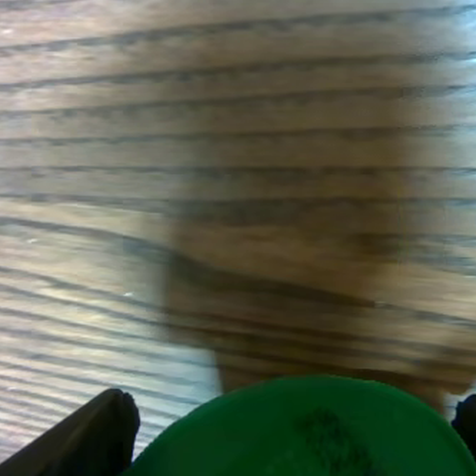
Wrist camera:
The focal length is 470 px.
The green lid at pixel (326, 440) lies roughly 0.020 m from the fingertips.
